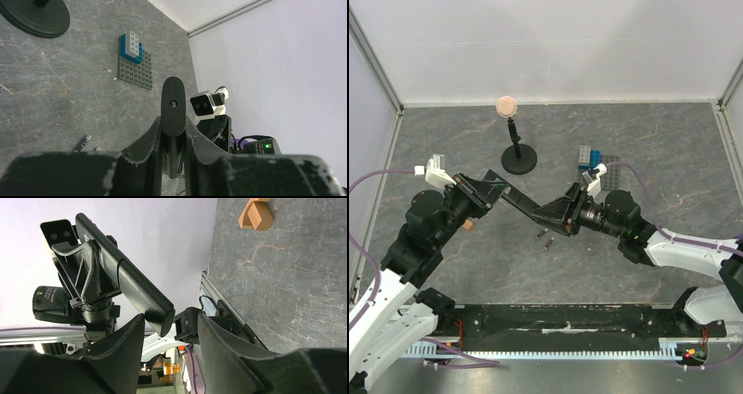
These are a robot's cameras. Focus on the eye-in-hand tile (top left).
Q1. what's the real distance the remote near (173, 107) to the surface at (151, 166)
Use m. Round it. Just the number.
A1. 0.04

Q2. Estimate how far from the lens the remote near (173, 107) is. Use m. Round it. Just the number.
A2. 0.10

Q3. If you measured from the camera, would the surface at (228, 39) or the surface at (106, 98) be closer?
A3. surface at (106, 98)

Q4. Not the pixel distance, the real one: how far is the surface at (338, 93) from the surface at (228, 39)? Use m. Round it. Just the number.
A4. 0.50

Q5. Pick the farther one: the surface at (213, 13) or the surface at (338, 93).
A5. surface at (213, 13)

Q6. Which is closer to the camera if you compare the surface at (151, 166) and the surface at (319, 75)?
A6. surface at (151, 166)

